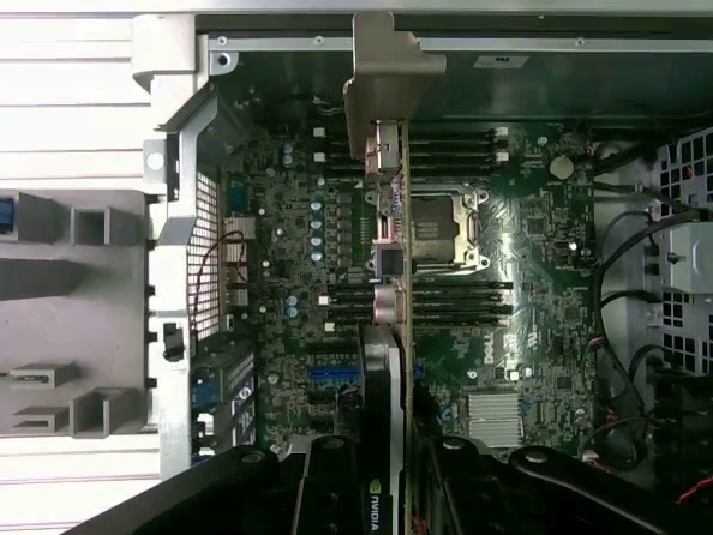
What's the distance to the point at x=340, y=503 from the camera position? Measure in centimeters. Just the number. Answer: 8.3
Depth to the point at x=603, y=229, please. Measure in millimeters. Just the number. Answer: 402
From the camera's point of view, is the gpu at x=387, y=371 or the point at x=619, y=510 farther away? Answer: gpu at x=387, y=371
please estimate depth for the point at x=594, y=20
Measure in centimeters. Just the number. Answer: 24.5
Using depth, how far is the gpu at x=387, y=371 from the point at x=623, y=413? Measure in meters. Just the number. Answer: 0.344
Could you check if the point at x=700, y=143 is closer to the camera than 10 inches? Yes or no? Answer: no
